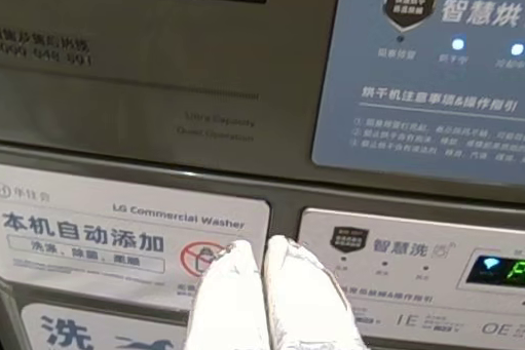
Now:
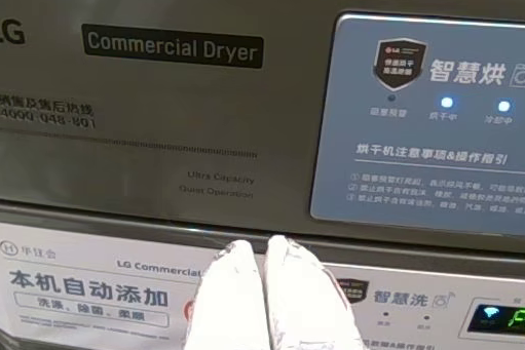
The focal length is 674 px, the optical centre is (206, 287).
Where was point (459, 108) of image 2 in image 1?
[470, 50]
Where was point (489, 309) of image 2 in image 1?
[489, 260]
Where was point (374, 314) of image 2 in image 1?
[373, 263]
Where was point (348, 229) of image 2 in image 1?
[350, 176]
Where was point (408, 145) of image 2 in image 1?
[415, 89]
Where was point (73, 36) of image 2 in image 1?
out of view
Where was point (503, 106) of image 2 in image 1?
[517, 49]
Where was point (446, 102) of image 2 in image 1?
[457, 44]
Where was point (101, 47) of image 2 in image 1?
out of view
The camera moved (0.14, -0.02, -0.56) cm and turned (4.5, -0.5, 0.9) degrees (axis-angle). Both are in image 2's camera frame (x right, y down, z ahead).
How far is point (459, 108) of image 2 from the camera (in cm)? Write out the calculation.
Same point in image 1: (470, 50)
Lens distortion: small
Without the rotation = (470, 50) rotated by (-4.5, 0.5, -0.9) degrees = (467, 103)
Parallax in x = 467 − 459 = 8 px, too small to triangulate
Depth ≈ 27.8 cm
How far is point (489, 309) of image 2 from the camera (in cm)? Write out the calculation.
Same point in image 1: (489, 260)
Lens distortion: small
Without the rotation = (489, 260) rotated by (-4.5, 0.5, -0.9) degrees = (496, 308)
Parallax in x = 496 − 489 = 7 px, too small to triangulate
Depth ≈ 36.5 cm
